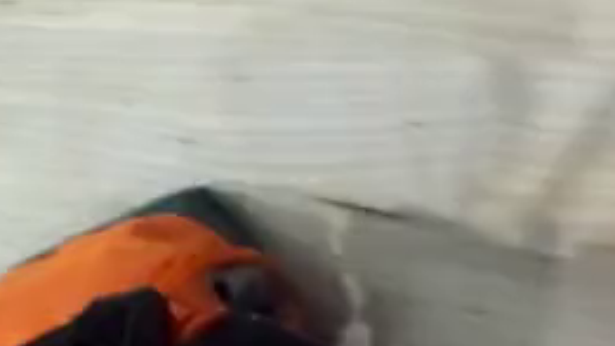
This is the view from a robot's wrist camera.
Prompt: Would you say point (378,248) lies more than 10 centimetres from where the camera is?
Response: yes

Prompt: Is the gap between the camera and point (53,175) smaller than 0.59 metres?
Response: yes

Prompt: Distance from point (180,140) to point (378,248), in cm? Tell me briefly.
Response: Point (378,248) and point (180,140) are 8.1 centimetres apart.

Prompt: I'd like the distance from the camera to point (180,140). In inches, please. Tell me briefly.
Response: Measured from the camera, point (180,140) is 11.6 inches away.

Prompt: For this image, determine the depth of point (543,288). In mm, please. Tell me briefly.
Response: Point (543,288) is at a depth of 234 millimetres.

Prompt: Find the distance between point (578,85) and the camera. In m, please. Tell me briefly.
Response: The depth of point (578,85) is 0.226 metres.

